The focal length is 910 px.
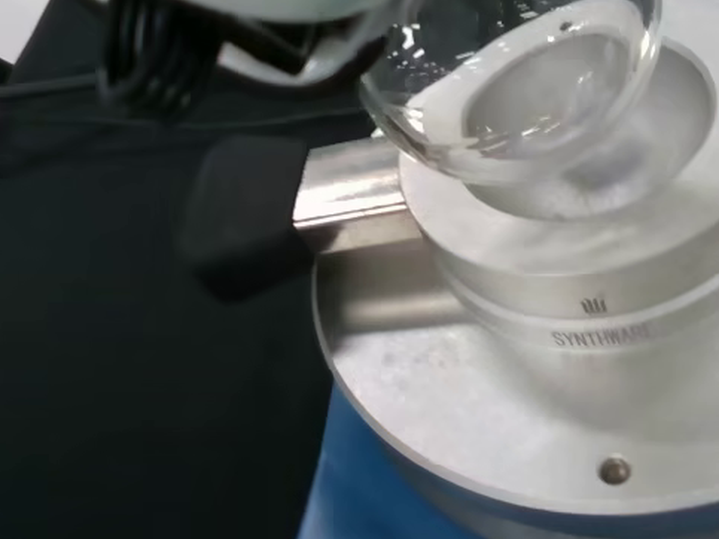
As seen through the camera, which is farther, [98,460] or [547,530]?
[98,460]

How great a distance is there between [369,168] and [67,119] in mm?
317

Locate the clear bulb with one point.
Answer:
[520,58]

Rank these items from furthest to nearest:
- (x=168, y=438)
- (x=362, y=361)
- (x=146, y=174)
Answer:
(x=146, y=174) → (x=168, y=438) → (x=362, y=361)

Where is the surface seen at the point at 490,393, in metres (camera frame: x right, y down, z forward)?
(0.027, 0.026, 0.192)

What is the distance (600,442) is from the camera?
0.177 metres

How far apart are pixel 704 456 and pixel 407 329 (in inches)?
2.71

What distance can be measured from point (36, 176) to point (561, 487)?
0.360 meters

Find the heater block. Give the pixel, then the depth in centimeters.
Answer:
(633,341), 18.4 centimeters

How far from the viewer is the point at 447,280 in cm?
20.5

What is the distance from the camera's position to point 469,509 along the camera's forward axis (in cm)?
19.9

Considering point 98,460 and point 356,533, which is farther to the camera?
point 98,460

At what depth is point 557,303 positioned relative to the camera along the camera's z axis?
179 mm

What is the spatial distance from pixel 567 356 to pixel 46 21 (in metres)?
0.471

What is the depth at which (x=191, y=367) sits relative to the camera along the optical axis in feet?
1.134

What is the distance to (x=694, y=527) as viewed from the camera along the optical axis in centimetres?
17.4

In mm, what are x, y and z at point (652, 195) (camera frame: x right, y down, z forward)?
(55, -14, 173)

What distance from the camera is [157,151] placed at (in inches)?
17.16

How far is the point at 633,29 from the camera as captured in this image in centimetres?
14.9
